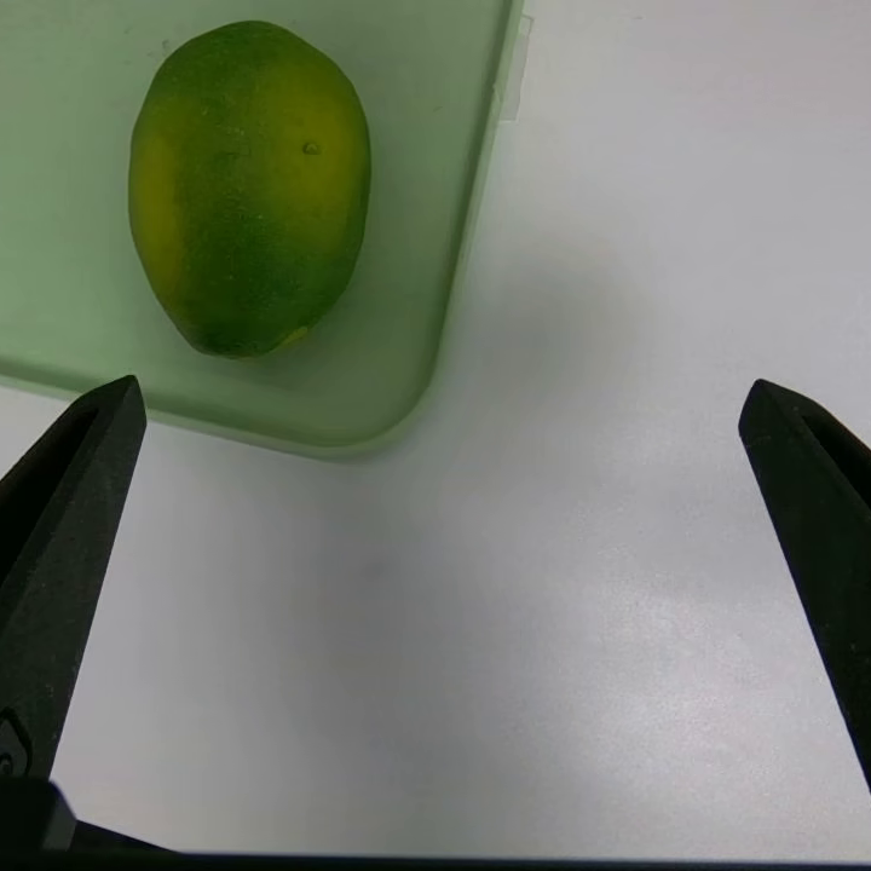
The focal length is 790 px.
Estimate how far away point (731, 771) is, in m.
0.231
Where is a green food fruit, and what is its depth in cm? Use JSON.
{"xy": [249, 149], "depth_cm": 17.9}
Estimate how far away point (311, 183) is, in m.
0.185
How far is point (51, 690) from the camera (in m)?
0.089
